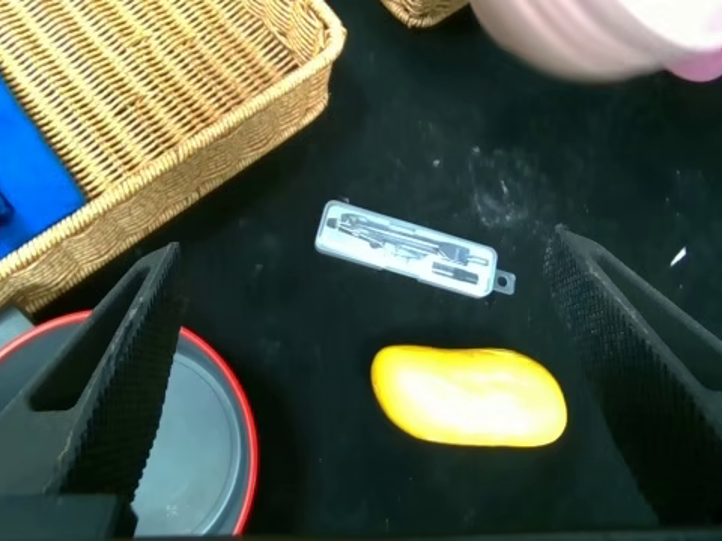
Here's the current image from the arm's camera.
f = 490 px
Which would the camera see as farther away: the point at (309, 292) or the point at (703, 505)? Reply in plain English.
The point at (309, 292), I'd say.
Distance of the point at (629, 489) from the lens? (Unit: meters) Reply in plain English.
Approximately 0.332 metres.
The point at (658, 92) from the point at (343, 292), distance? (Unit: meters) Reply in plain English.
Somewhere around 0.339 metres.
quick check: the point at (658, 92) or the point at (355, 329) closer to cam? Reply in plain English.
The point at (355, 329) is nearer the lens.
